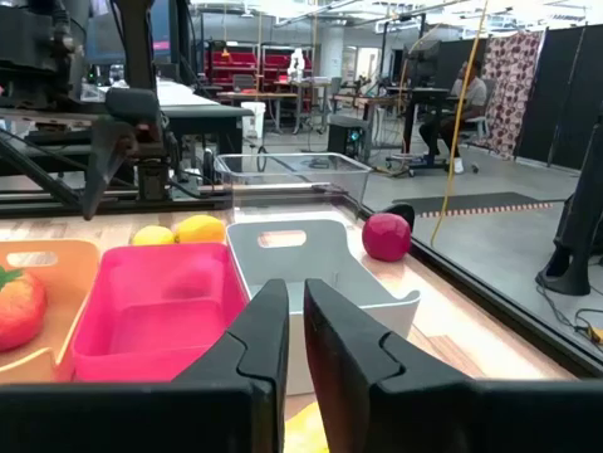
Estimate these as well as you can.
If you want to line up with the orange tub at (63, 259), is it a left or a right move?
left
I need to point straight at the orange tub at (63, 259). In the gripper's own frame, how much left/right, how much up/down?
20.2 centimetres to the left, then 11.3 centimetres down
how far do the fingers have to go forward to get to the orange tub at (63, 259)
26.9 centimetres
